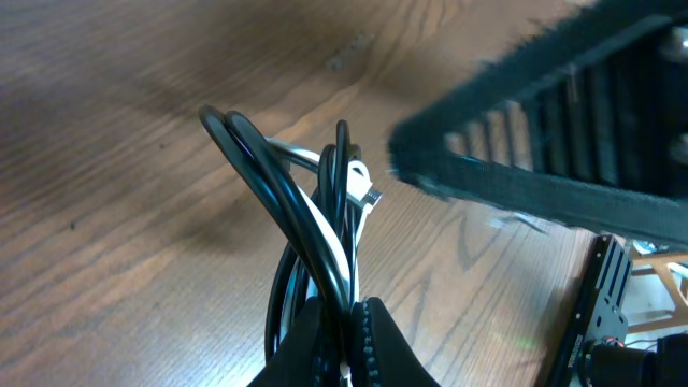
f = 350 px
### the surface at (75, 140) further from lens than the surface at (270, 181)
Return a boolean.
true

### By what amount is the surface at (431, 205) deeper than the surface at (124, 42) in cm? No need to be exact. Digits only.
11

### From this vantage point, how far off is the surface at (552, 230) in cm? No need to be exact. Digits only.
48

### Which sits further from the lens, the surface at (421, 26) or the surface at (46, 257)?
surface at (421, 26)

